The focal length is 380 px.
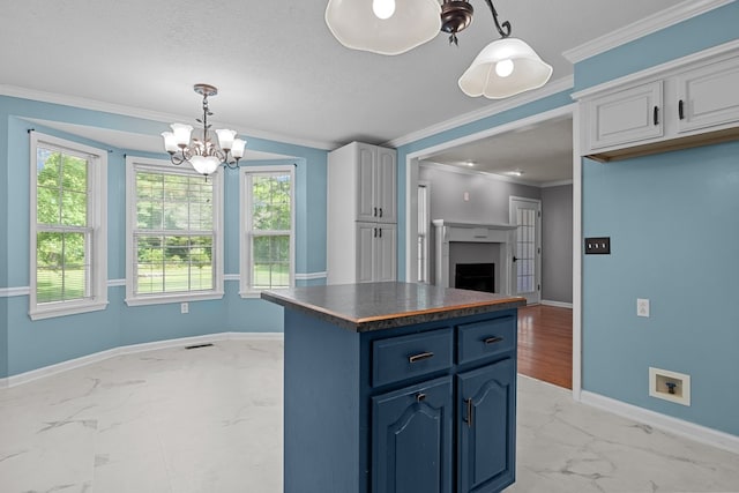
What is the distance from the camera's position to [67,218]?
149 inches

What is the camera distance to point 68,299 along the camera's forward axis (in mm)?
3787

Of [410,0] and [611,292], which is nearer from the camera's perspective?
[410,0]

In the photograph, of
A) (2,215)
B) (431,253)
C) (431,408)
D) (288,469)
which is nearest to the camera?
(431,408)

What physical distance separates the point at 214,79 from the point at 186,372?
2.66 m

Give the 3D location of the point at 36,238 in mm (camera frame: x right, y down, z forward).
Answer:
(-3064, -74, 3461)

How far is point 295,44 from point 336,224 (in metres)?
2.51

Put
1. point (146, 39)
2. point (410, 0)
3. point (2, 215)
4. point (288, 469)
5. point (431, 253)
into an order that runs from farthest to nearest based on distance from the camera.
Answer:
point (431, 253), point (2, 215), point (146, 39), point (288, 469), point (410, 0)

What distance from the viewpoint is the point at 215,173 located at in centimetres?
473

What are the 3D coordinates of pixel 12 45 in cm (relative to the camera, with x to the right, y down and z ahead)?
(-246, -138, 259)

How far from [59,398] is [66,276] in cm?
136

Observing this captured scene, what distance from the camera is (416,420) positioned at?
1.34m

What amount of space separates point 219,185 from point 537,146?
4.20 metres

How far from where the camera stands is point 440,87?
327 centimetres

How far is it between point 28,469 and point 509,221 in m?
7.19

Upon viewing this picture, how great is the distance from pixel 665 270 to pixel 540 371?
162 centimetres

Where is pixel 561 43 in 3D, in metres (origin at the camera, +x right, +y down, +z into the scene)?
(1.33, -1.41, 2.61)

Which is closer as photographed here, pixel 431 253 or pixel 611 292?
pixel 611 292

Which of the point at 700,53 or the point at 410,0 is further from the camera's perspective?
the point at 700,53

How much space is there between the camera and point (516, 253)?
744 centimetres

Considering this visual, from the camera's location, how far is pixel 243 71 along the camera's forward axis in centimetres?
297

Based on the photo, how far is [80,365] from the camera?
376cm

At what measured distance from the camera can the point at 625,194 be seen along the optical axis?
8.54 feet
